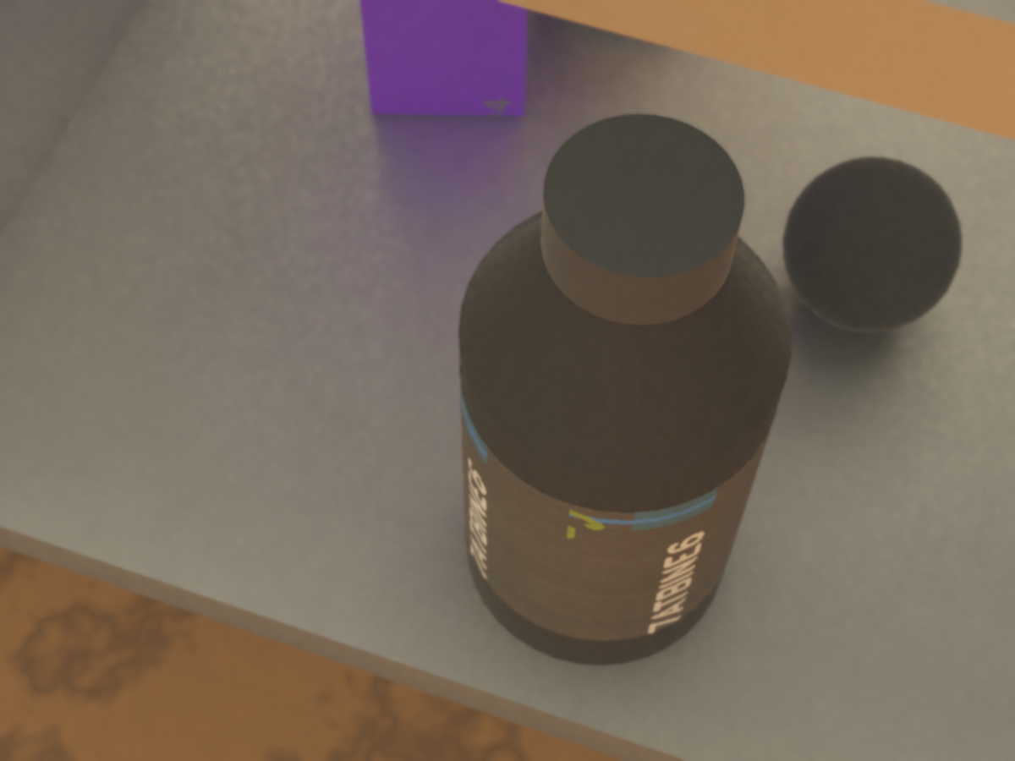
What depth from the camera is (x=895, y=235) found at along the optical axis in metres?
0.346

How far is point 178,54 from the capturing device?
0.417 meters

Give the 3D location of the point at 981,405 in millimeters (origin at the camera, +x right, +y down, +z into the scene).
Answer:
(108, 6, 368)

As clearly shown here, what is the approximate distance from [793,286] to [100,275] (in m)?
0.163

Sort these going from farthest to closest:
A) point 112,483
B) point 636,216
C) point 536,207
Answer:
point 536,207
point 112,483
point 636,216

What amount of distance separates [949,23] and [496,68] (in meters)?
0.262

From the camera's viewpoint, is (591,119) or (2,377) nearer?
(2,377)

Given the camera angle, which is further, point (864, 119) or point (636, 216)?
point (864, 119)

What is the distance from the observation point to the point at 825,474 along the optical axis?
359 millimetres

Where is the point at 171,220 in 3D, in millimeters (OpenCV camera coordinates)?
(-82, -39, 392)

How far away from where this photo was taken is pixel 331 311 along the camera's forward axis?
379 millimetres

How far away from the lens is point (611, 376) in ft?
0.822

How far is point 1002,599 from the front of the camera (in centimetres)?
34.5

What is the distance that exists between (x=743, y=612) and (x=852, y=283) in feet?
0.246

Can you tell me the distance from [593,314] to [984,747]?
0.147 m

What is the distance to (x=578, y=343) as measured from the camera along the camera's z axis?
25.0 centimetres

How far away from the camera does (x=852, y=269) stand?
349mm
